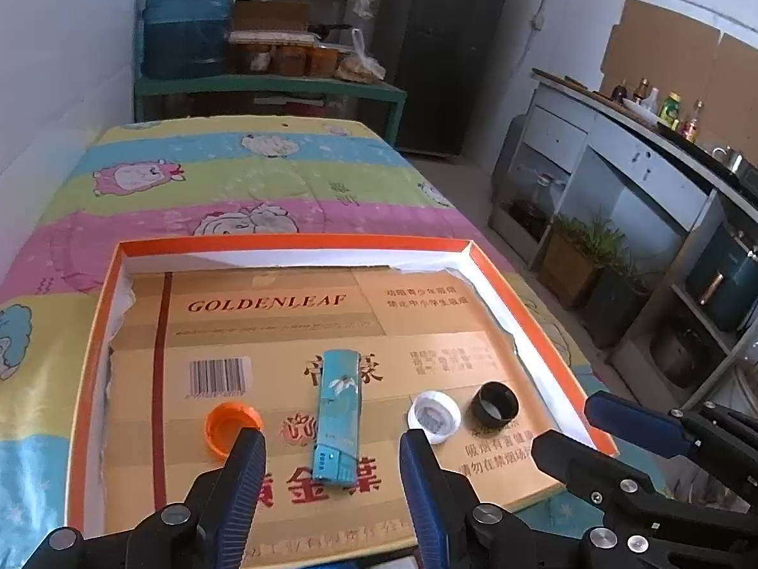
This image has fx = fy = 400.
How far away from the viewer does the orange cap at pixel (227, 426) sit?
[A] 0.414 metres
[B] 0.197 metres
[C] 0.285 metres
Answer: [B]
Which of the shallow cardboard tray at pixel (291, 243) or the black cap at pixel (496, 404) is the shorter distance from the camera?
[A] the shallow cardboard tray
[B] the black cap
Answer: [B]
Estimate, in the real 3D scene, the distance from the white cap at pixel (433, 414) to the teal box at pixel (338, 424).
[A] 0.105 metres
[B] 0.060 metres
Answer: [B]
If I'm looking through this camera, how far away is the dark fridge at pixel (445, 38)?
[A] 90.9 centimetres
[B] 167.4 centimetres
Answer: [B]
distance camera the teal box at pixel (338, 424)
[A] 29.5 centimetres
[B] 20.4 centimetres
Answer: [B]
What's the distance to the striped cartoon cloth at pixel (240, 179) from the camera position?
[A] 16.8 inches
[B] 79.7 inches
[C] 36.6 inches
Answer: [A]
